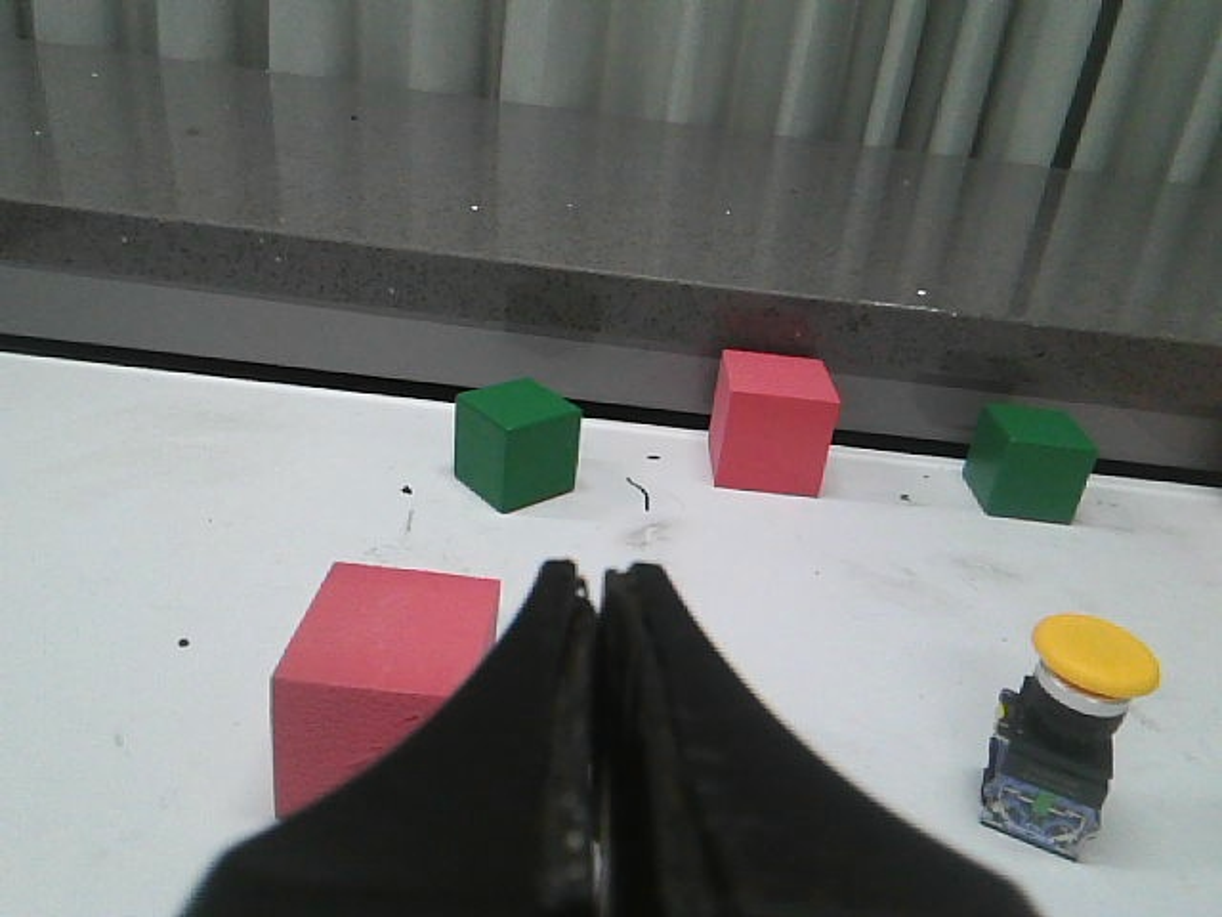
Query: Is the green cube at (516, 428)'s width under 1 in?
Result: Nope
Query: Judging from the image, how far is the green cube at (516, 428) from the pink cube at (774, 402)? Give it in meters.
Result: ~0.139 m
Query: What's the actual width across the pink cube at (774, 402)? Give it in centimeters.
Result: ~6.5 cm
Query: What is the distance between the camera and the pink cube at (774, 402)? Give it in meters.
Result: ~0.496 m
